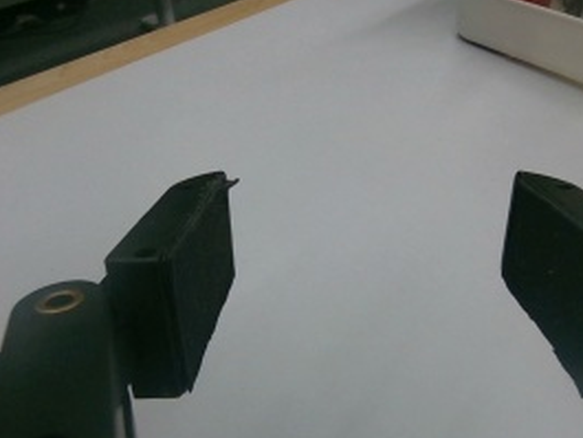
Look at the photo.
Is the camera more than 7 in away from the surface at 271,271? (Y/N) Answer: Y
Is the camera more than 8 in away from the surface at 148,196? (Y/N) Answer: Y
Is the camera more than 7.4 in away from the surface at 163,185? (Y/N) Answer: Y
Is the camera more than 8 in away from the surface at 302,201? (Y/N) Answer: Y
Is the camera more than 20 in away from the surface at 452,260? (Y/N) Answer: N
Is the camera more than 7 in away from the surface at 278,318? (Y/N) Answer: Y
